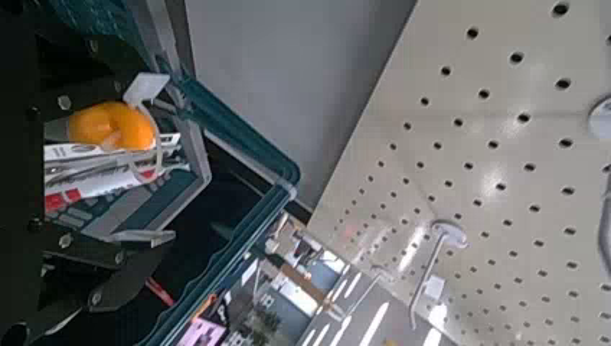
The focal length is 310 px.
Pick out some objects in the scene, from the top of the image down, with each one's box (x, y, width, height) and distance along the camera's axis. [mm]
1. beige pegboard: [308, 0, 303, 346]; 217 mm
2. teal plastic basket: [50, 0, 250, 346]; 216 mm
3. metal pegboard hook: [409, 221, 58, 109]; 312 mm

